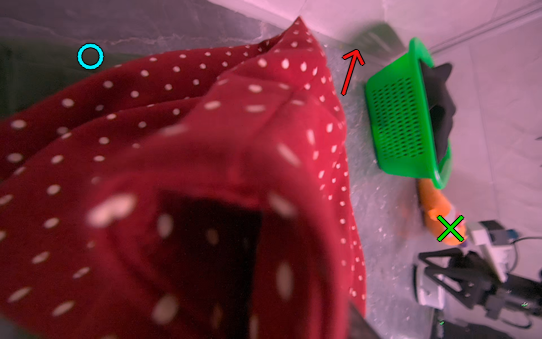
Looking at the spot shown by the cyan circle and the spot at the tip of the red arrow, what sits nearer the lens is the spot shown by the cyan circle.
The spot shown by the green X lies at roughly 57.1 centimeters from the camera.
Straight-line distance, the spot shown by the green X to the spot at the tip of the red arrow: 57.1 centimeters.
